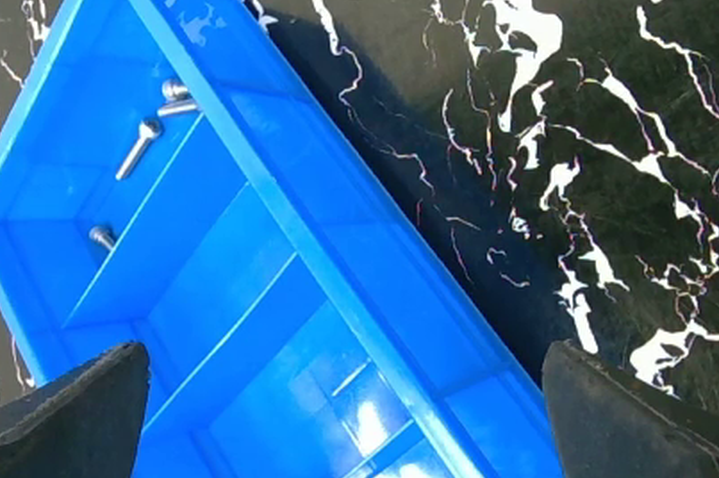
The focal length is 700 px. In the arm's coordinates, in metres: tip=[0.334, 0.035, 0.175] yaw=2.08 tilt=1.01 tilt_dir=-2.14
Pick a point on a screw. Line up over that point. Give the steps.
Screw: pixel (148, 131)
Spot straight below the gripper: (592, 306)
Error right in the picture ≈ -0.254 m
Error up in the picture ≈ 0.095 m
Picture right, in the arm's axes = (cos(yaw), sin(yaw)) = (cos(2.08), sin(2.08)) = (-0.487, 0.873)
Picture up, in the arm's axes = (-sin(yaw), cos(yaw)) = (-0.873, -0.487)
Move = error right × picture right + error up × picture up = -0.254 × (-0.487, 0.873) + 0.095 × (-0.873, -0.487) = (0.041, -0.268) m
Target = tip + move = (0.334, 0.035) + (0.041, -0.268) = (0.375, -0.233) m
Distance to move = √(0.041² + (-0.268)²) = 0.271 m
Lined up before moving (within 0.02 m)? 0.271 ≥ 0.02, so no
